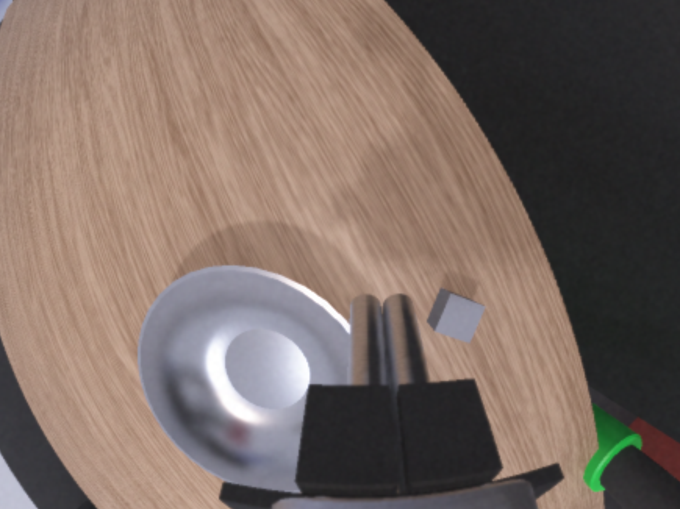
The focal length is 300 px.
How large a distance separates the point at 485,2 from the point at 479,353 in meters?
0.55

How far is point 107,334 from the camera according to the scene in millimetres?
249

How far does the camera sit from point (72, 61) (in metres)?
0.25

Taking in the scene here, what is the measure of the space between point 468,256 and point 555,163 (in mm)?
413

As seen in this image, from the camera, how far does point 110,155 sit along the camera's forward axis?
0.792 feet

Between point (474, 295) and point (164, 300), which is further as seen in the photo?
point (474, 295)

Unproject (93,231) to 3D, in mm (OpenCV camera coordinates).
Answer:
(-260, -20, 246)

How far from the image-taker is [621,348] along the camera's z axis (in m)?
0.44

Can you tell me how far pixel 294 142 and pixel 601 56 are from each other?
403mm

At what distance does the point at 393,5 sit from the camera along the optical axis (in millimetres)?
624

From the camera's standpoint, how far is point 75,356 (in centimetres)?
25.6

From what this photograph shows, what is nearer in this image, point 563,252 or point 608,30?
point 608,30

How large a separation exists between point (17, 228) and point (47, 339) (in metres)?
0.17

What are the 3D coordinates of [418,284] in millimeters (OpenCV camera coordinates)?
(59, 23, 224)

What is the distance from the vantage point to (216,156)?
232mm

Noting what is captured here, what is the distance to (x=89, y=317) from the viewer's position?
0.25m
